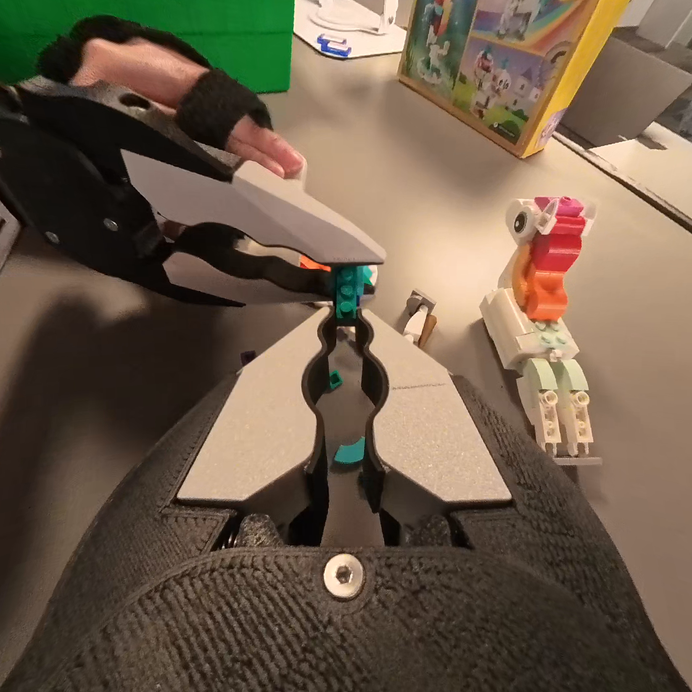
### the point at [384, 403] or the point at [449, 49] nearer to camera
the point at [384, 403]

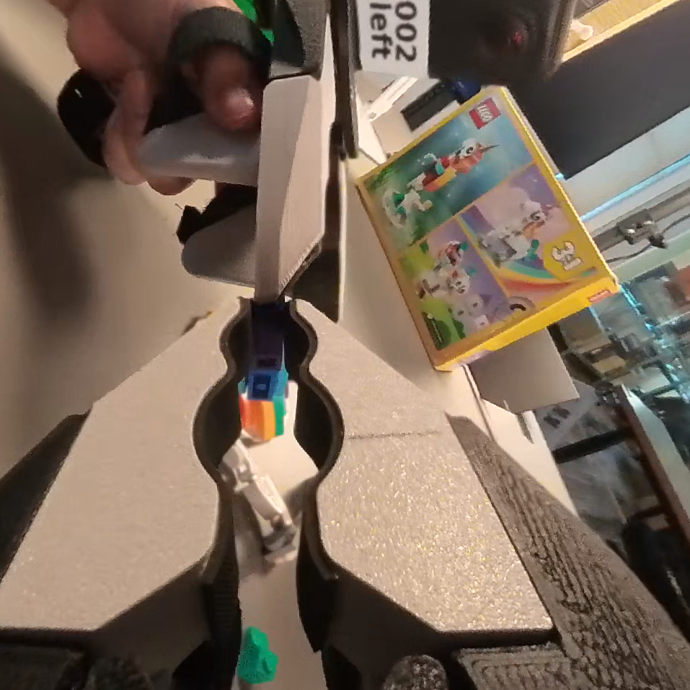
### the point at [210, 227] or the point at [626, 414] nearer to camera
the point at [210, 227]

